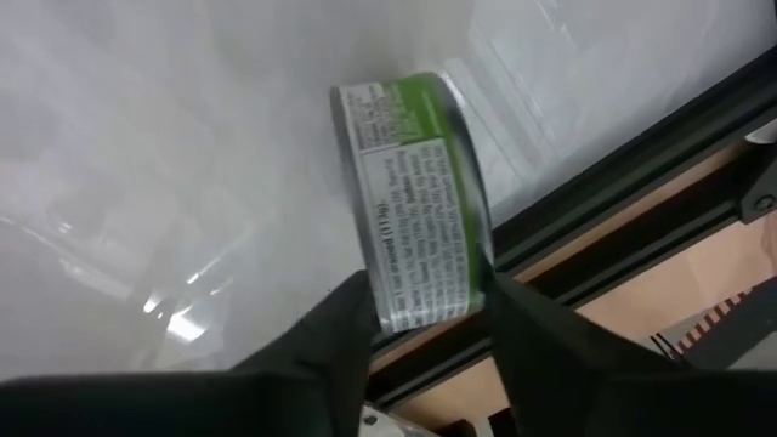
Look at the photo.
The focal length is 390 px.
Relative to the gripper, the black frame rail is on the right.
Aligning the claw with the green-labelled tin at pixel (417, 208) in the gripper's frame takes 0.2 inches to the left and 0.9 inches up.
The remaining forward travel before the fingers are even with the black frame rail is 3.3 inches.
